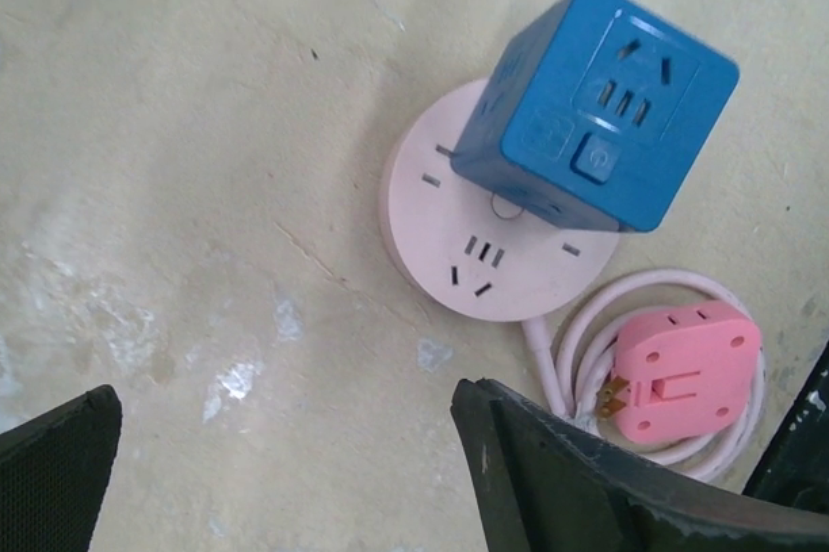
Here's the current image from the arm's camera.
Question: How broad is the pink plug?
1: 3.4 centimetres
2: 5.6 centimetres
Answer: 2

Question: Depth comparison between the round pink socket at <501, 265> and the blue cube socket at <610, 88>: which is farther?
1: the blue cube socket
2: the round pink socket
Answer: 2

